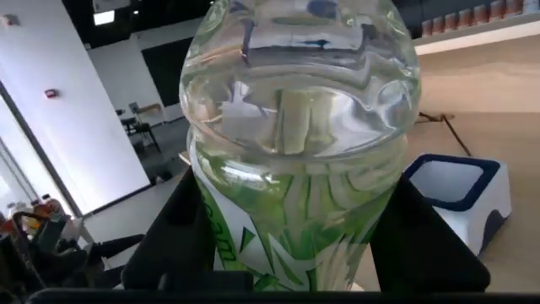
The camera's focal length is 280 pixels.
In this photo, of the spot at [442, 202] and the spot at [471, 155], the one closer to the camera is the spot at [442, 202].
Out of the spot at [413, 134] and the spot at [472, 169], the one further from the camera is the spot at [413, 134].
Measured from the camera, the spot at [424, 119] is 68 centimetres away.
